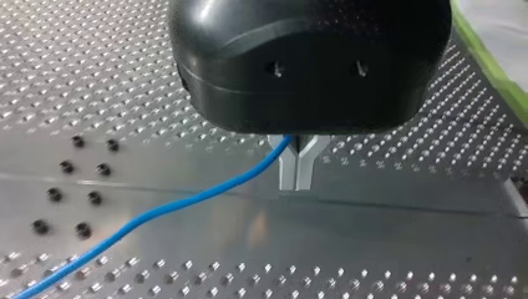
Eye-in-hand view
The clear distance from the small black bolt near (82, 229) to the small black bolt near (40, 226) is 1.8 centimeters.
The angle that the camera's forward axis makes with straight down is 47°.
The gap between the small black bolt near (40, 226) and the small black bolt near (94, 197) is 3.4 centimeters.
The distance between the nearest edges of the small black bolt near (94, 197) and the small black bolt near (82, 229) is 2.0 centimeters.
